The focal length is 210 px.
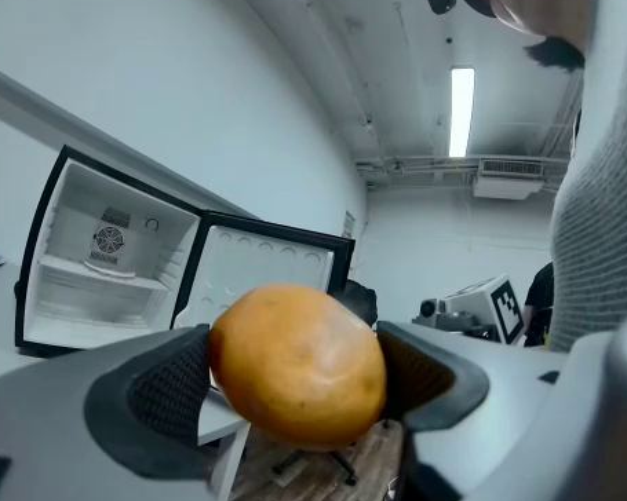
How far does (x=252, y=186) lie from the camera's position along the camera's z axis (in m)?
1.389

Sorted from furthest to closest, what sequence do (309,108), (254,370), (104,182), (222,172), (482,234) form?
(482,234) > (309,108) > (222,172) > (104,182) > (254,370)

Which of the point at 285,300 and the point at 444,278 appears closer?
the point at 285,300

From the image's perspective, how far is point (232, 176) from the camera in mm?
1232

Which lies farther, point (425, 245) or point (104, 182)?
point (425, 245)

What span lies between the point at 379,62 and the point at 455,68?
0.795 m

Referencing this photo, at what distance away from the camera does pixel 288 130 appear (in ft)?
5.260

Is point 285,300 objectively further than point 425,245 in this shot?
No

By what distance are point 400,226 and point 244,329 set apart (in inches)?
127.77

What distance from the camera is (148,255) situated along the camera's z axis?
0.590 meters

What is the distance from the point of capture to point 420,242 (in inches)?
111.77

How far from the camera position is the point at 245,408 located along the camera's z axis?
84mm

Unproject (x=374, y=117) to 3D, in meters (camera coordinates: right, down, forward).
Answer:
(0.763, -1.572, 2.163)

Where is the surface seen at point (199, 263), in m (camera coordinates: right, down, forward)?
(-0.298, 0.040, 0.499)

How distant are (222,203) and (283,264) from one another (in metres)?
0.944

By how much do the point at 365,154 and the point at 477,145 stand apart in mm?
1448

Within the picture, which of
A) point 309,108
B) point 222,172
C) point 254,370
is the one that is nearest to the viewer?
point 254,370

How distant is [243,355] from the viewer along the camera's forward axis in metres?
0.089

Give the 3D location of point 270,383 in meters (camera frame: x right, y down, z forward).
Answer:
(-0.017, 0.057, 0.081)

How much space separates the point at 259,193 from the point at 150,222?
947 mm

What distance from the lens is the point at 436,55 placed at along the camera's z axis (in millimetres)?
1265

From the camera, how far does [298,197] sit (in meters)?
1.832

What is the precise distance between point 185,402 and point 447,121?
288.6 centimetres
